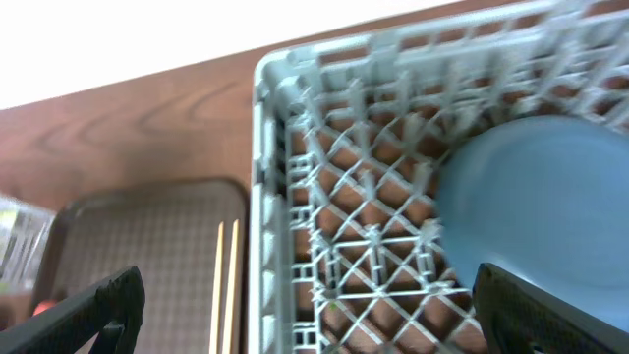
[request] sideways move needed to align with the chopstick at 228,325 in centimeters? Leave out the unit. Positive means right.
[reply] -9.6
[request] What's the distance to the chopstick at 228,325 from the camera position in centimeters? Leave out the unit.
[reply] 36.4
[request] Along the gripper's own up/down axis, how far is the chopstick at 228,325 from the gripper's pointing line in centimeters? Leave out the unit. Positive means down.
[reply] 23.7
